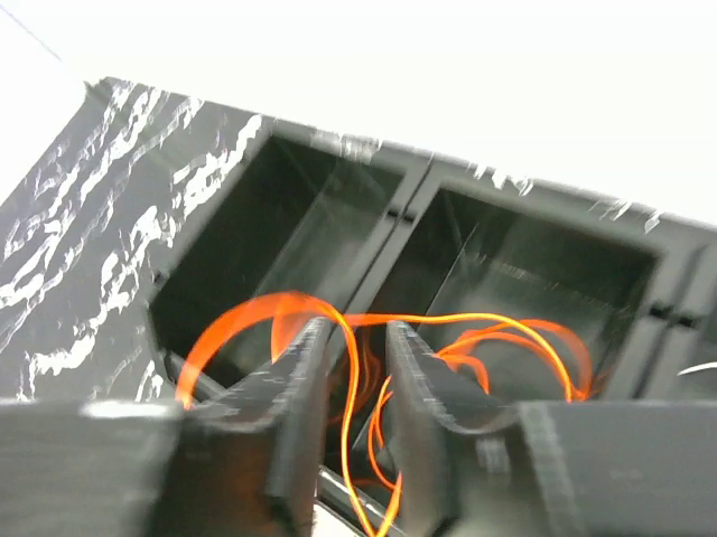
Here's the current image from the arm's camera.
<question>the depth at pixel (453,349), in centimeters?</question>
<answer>About 26.0 cm.</answer>
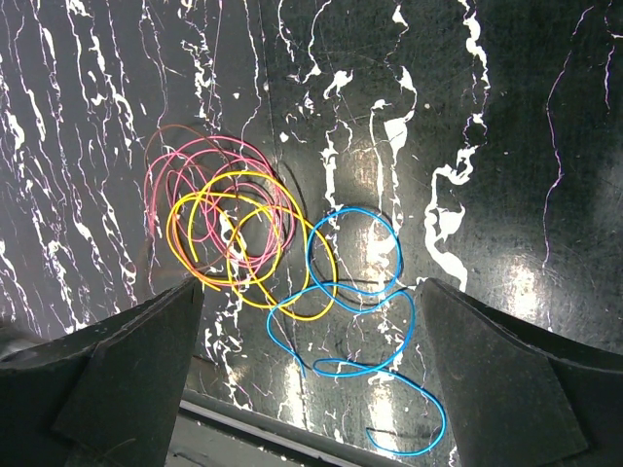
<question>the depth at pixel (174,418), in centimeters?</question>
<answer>About 12.1 cm.</answer>
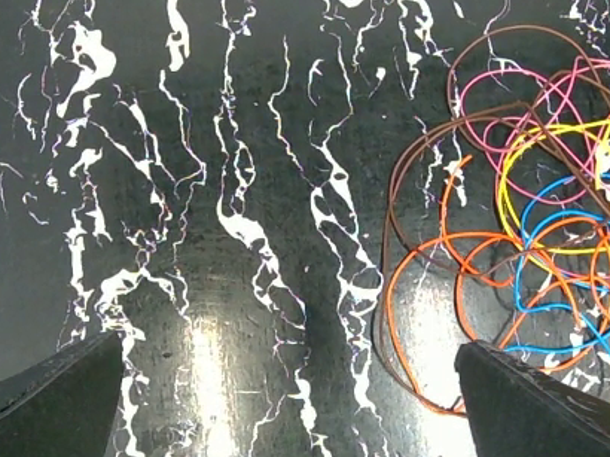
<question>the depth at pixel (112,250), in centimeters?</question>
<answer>About 34.2 cm.</answer>
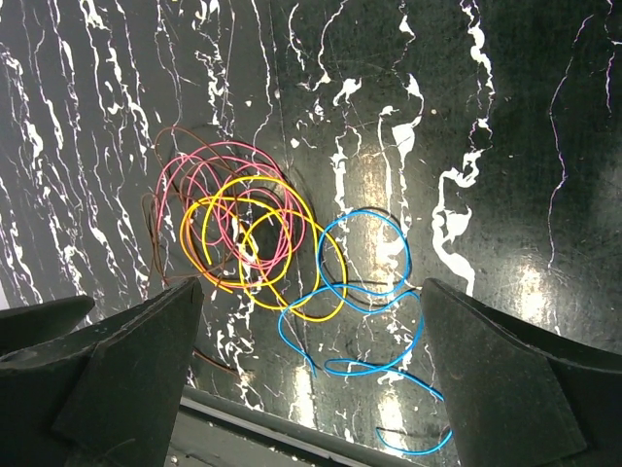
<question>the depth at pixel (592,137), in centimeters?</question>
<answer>About 19.0 cm.</answer>
